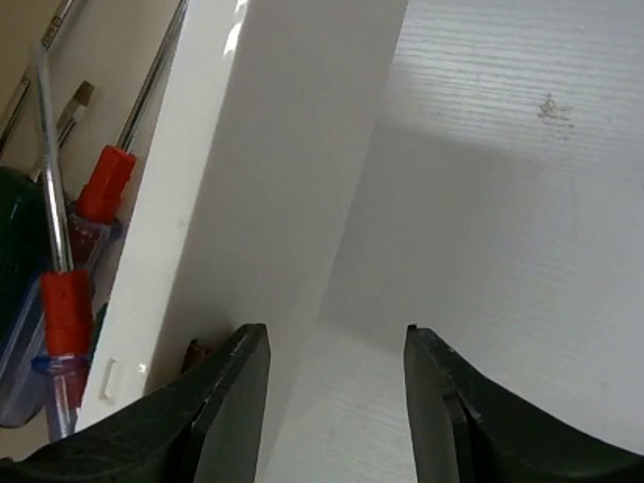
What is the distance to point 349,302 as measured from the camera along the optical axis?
1.126 feet

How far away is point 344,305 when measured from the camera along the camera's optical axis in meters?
0.345

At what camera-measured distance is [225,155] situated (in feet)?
0.425

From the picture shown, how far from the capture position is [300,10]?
5.79 inches

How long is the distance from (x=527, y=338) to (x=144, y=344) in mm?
226

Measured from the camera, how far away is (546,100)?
30.1cm

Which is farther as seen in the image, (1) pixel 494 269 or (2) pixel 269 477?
(2) pixel 269 477

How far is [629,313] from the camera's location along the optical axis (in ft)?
0.933

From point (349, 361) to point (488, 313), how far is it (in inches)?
3.23

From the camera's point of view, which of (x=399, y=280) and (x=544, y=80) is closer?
(x=544, y=80)

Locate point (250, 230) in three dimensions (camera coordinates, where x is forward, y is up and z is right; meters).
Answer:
(0.148, 0.003, -0.017)

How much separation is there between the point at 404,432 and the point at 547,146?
0.166 metres

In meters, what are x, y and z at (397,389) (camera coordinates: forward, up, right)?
(0.332, -0.080, 0.041)

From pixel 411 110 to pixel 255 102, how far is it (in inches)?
8.15

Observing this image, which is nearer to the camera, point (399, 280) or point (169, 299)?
point (169, 299)

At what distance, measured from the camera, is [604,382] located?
28.9 cm

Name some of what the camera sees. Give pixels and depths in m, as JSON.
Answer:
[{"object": "pulled-out drawer", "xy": [261, 116], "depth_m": 0.140}]

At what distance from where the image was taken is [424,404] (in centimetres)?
11.1
